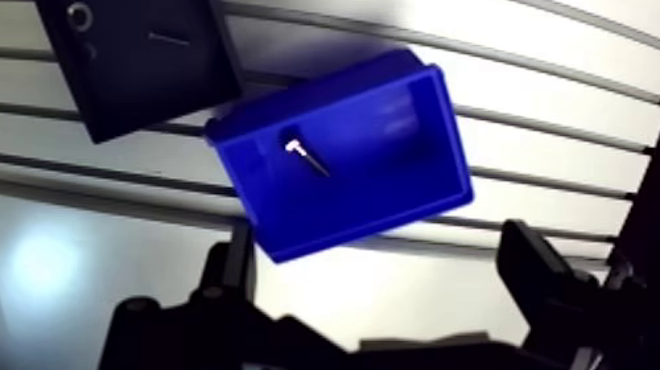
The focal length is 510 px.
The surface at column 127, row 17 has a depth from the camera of 34 cm.
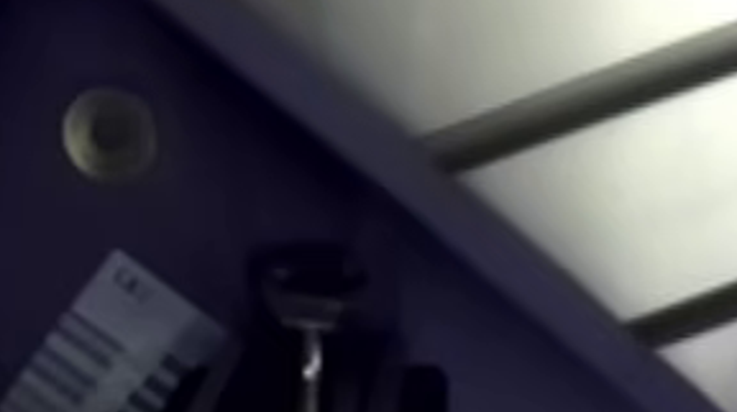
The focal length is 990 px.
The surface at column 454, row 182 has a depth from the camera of 17 cm.
